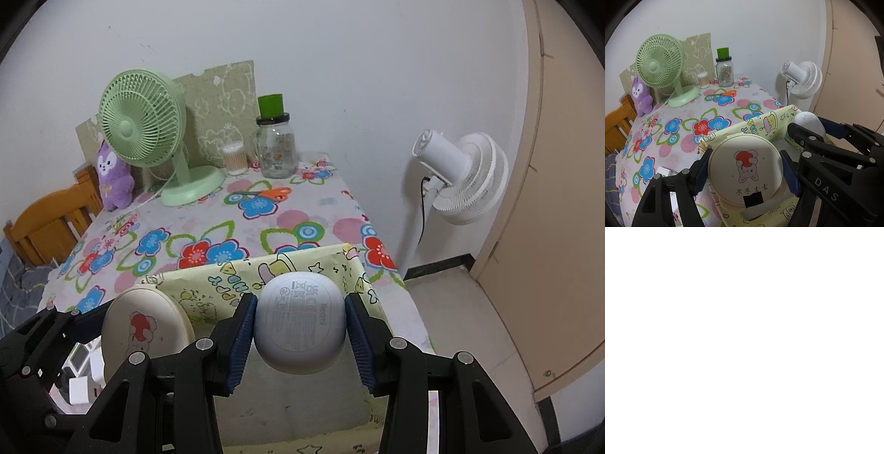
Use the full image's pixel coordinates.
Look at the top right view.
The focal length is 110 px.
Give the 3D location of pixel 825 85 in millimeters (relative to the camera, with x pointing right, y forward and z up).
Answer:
(836, 852, 380)

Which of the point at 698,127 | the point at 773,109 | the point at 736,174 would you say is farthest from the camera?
the point at 773,109

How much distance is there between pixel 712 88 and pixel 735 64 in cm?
21.1

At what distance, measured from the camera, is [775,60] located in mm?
638

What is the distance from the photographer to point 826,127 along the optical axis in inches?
4.62

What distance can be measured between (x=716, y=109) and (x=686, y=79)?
32.3 cm

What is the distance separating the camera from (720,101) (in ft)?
1.304

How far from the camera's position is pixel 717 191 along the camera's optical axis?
0.079m

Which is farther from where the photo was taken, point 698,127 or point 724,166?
point 698,127

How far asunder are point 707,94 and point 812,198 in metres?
0.482

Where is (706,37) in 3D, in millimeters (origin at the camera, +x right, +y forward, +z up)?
(-199, 393, 427)

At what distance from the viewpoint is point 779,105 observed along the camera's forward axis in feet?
1.219

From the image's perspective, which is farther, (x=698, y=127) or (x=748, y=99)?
(x=748, y=99)

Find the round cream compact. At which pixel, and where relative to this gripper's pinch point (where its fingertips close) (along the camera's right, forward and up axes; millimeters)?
(745, 172), offset (0, -40, -11)

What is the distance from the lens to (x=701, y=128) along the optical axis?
302 mm

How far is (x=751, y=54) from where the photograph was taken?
55.7 cm

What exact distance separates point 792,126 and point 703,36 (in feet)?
1.888

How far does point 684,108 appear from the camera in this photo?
384 millimetres
